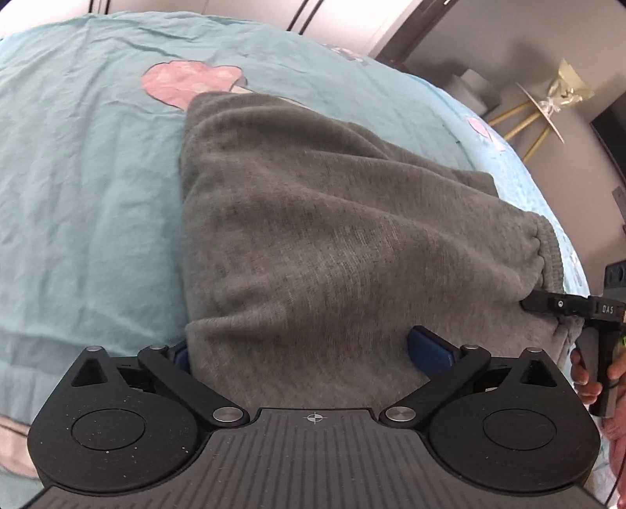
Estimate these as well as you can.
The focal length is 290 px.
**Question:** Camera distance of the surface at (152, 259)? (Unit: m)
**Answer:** The depth is 0.131 metres.

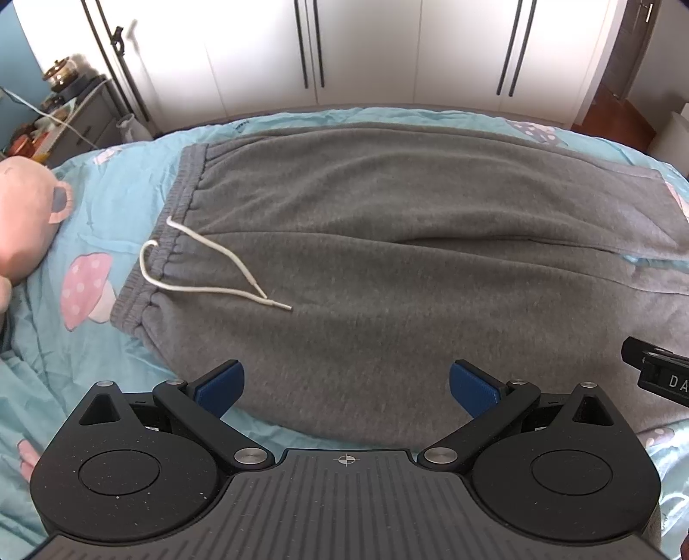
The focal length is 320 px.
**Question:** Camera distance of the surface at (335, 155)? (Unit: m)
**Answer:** The depth is 0.433 metres.

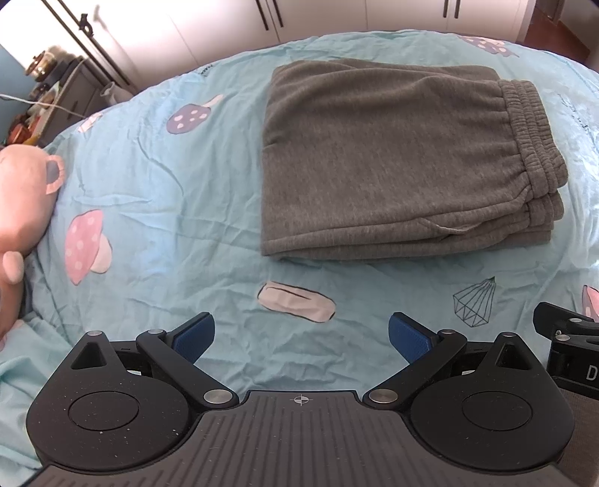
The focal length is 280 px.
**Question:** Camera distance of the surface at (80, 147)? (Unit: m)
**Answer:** The depth is 0.444 metres.

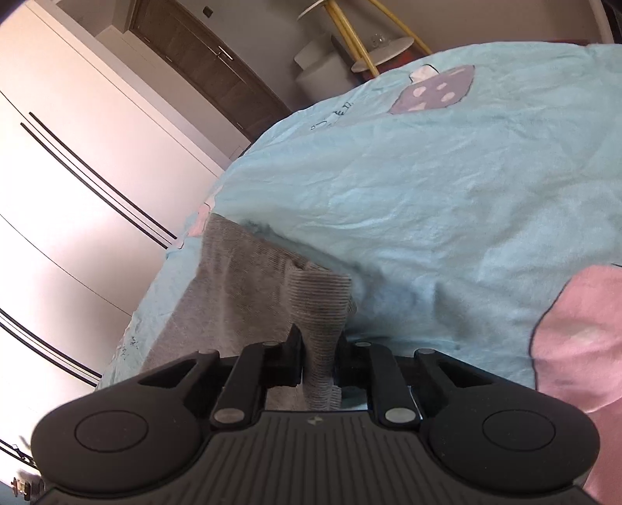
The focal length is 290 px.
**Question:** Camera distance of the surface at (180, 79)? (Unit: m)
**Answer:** The depth is 2.632 metres.

